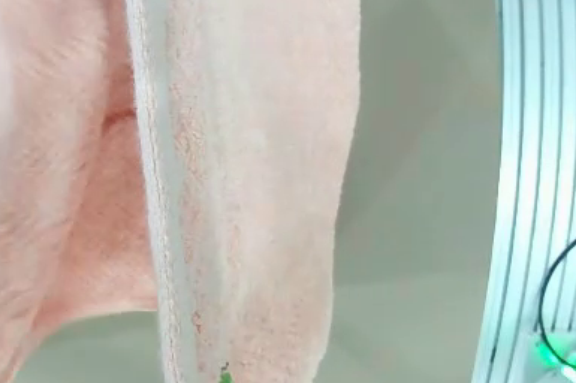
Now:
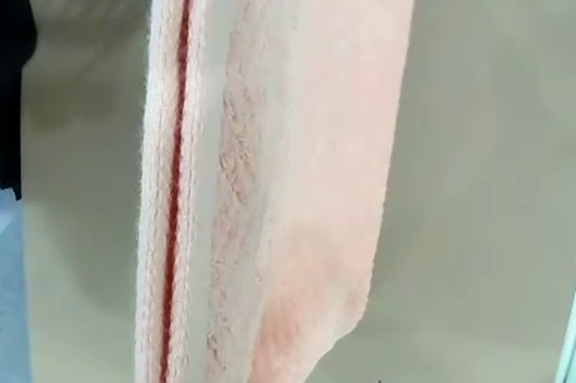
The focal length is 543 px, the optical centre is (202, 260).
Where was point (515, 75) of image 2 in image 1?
[403, 30]
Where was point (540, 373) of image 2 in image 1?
[461, 340]
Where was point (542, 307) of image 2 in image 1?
[454, 271]
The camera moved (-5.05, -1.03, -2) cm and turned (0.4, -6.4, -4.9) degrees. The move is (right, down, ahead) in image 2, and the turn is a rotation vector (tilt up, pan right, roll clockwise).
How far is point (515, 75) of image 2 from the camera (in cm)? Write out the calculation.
Same point in image 1: (403, 30)
Lens distortion: too large to triangulate
Depth ≈ 43.1 cm
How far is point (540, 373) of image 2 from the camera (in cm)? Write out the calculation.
Same point in image 1: (461, 340)
Lens distortion: too large to triangulate
Depth ≈ 48.9 cm
